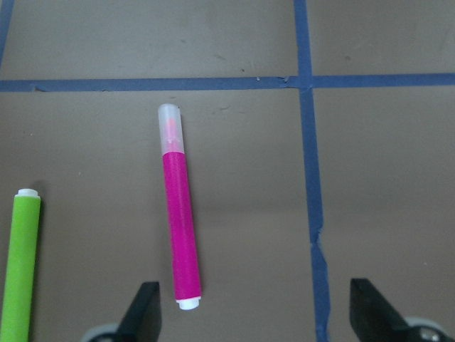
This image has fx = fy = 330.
the pink pen at pixel x=185, y=268 distance from lens	20.2 centimetres
approx. length of the pink pen at pixel x=185, y=268	13.5 centimetres
the pink pen at pixel x=185, y=268 grasp width	1.5 centimetres
